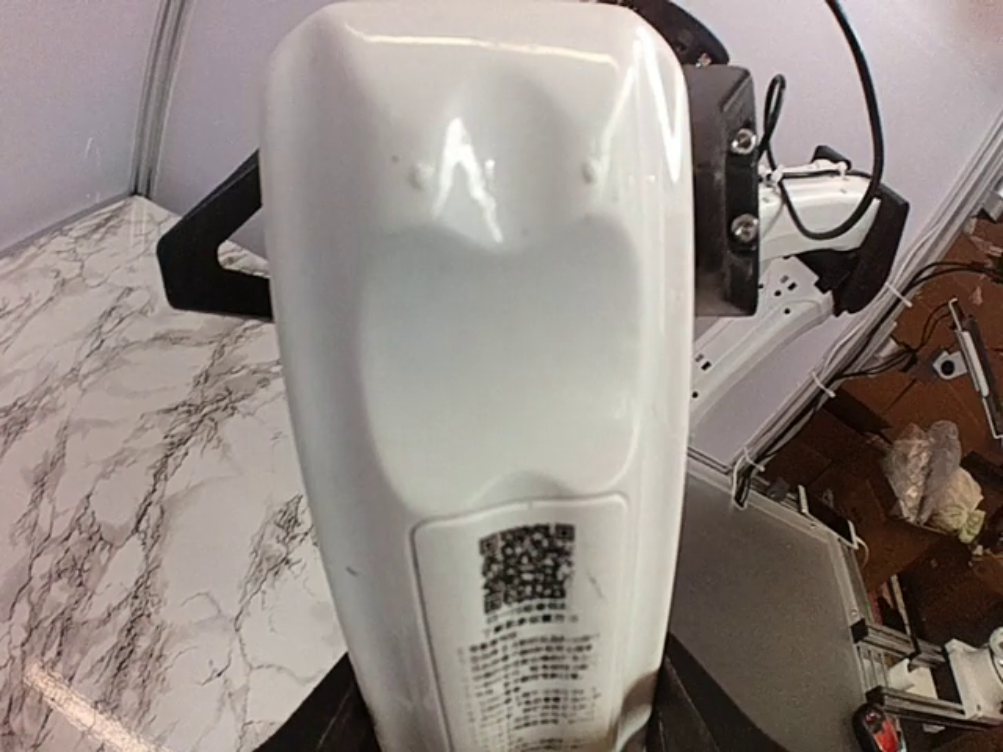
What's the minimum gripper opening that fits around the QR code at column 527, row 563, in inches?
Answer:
0.4 in
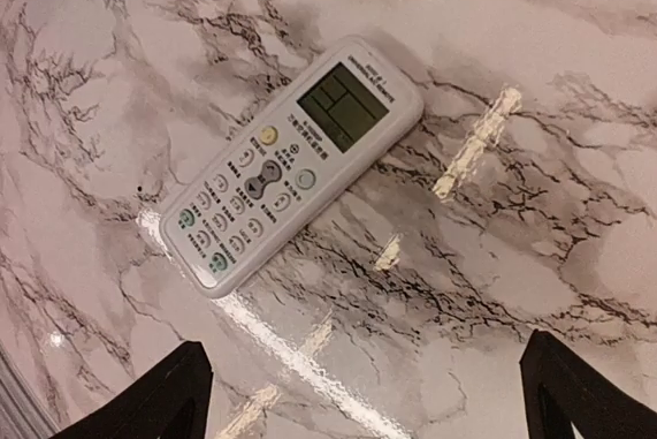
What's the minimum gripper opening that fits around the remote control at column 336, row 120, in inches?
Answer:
1.9 in
